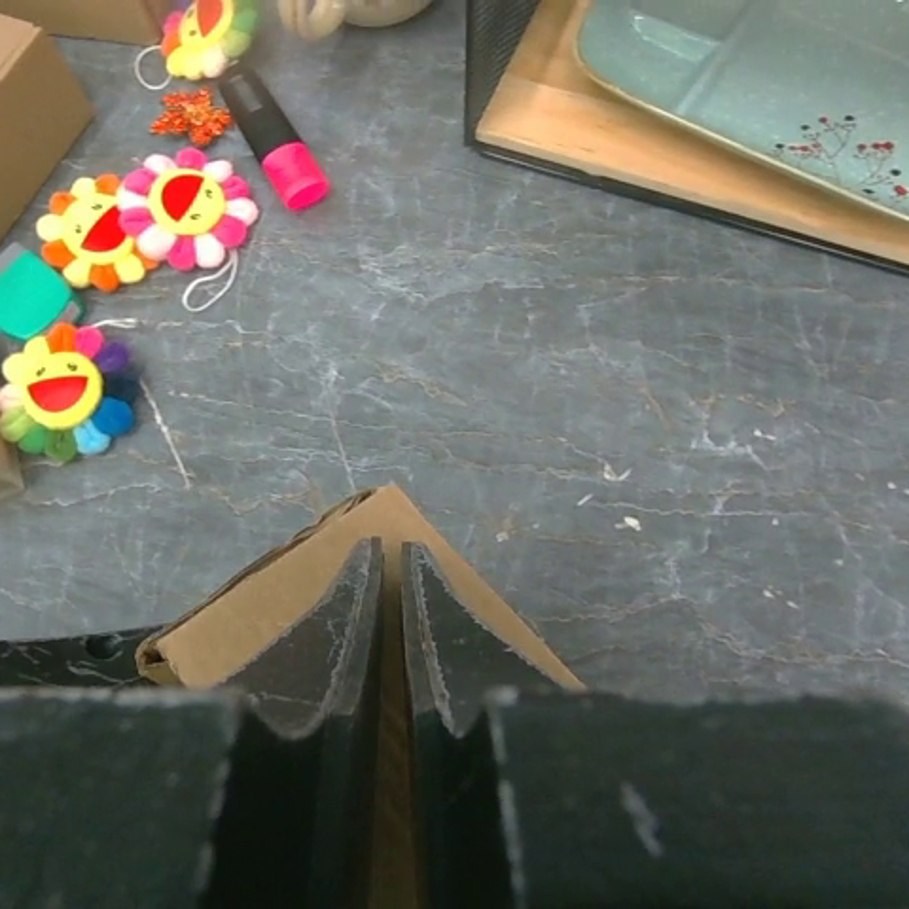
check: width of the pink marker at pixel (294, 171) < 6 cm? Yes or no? yes
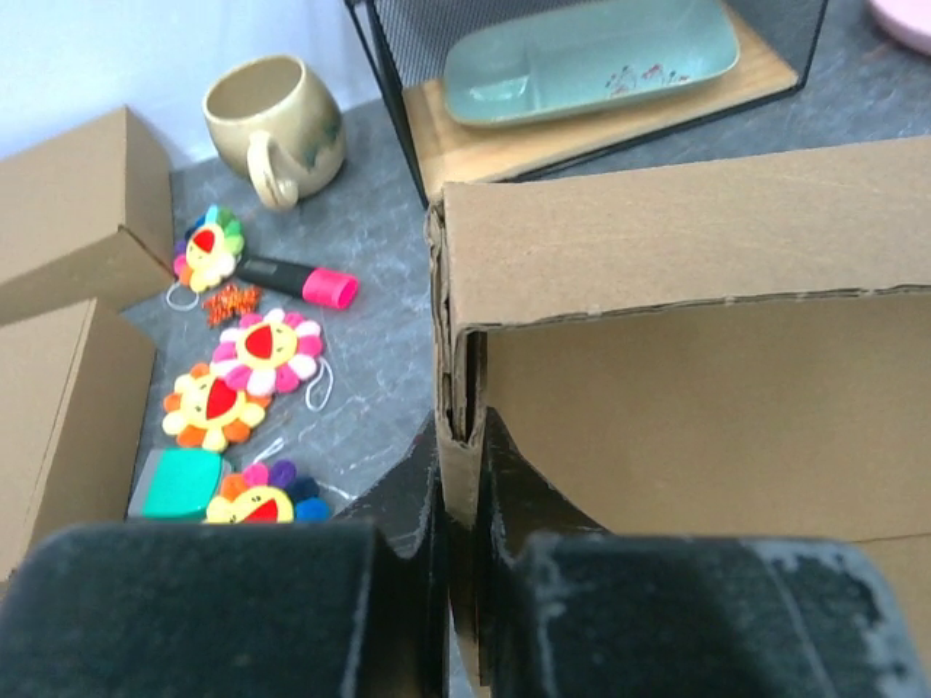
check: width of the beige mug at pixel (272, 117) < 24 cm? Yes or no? yes
